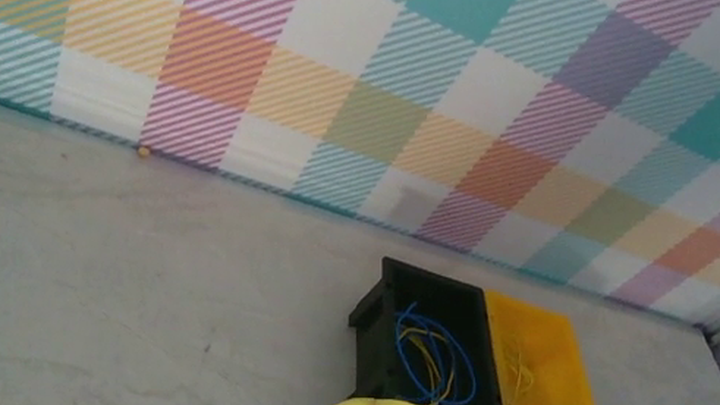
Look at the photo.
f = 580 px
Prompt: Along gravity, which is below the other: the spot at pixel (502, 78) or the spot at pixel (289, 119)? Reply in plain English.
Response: The one that's lower is the spot at pixel (289, 119).

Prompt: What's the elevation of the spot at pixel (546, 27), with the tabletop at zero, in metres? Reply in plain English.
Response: Measured up from the tabletop, the spot at pixel (546, 27) is at 0.298 m.

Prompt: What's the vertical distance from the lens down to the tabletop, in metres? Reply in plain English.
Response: The camera is 0.459 m above the tabletop.

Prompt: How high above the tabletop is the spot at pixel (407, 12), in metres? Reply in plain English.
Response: The spot at pixel (407, 12) is 0.250 m above the tabletop.

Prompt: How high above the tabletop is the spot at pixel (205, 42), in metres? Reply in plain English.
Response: Relative to the tabletop, the height of the spot at pixel (205, 42) is 0.140 m.

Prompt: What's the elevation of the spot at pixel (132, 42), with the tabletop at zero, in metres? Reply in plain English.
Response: Measured up from the tabletop, the spot at pixel (132, 42) is at 0.110 m.

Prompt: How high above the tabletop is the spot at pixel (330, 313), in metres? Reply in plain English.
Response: Measured up from the tabletop, the spot at pixel (330, 313) is at 0.000 m.

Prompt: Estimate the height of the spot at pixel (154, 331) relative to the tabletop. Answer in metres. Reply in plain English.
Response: Measured up from the tabletop, the spot at pixel (154, 331) is at 0.000 m.

